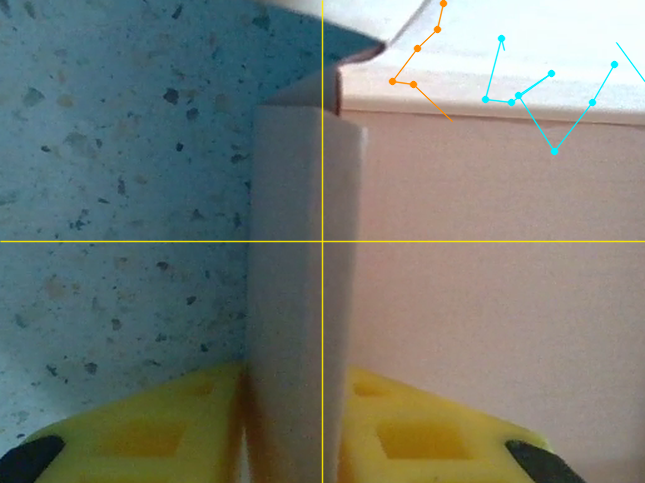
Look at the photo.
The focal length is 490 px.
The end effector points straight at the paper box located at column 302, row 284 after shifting 0.00 m to the right and 0.04 m up.
